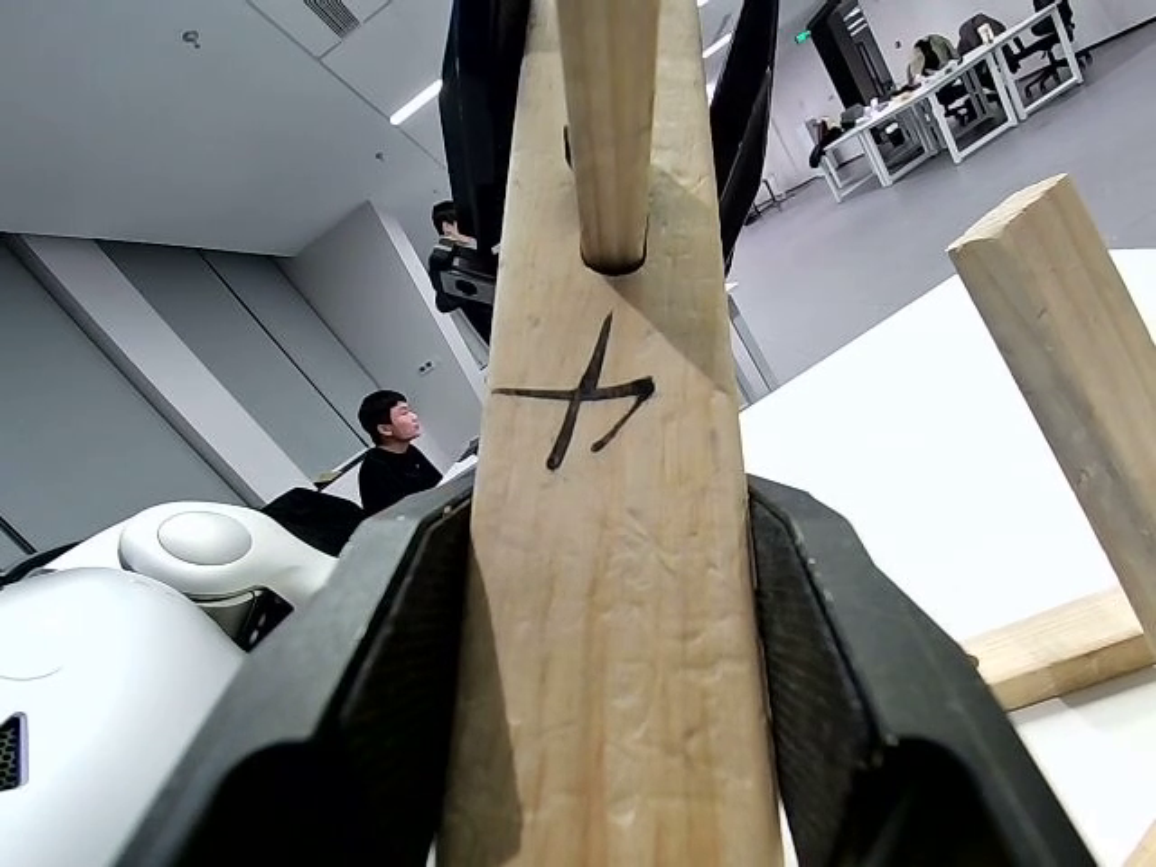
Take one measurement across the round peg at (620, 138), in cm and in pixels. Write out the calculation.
Real size ≈ 1.2 cm
Opposite edges: (568, 138), (651, 138)
Size in the image = 651 - 568 = 83 px
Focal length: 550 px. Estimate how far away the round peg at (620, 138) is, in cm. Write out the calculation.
Depth = focal length × real size / size in the image = 550 × 1.2 / 83 = 8.0 cm
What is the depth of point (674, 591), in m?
0.076
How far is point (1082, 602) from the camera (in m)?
0.279
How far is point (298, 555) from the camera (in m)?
0.301
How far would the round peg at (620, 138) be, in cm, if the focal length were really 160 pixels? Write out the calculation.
Depth = focal length × real size / size in the image = 160 × 1.2 / 83 = 2.3 cm
